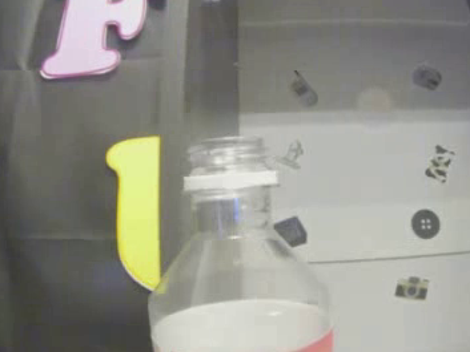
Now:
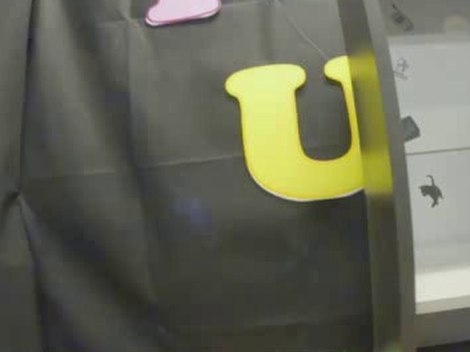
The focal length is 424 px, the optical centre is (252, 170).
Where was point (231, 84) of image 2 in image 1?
[112, 154]
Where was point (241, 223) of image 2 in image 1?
[107, 311]
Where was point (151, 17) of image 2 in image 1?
[45, 69]
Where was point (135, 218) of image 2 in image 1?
[0, 290]
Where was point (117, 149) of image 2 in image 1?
out of view
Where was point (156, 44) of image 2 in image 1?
[45, 100]
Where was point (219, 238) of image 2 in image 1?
[81, 325]
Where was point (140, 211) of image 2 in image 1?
[5, 283]
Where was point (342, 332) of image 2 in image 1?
out of view
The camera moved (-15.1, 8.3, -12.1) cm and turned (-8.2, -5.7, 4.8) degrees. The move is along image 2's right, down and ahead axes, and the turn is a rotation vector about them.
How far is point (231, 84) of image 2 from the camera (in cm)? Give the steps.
Same point in image 1: (112, 154)
Lens distortion: too large to triangulate
Depth ≈ 89.9 cm
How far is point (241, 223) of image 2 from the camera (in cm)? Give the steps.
Same point in image 1: (107, 311)
Lens distortion: too large to triangulate
Depth ≈ 88.5 cm
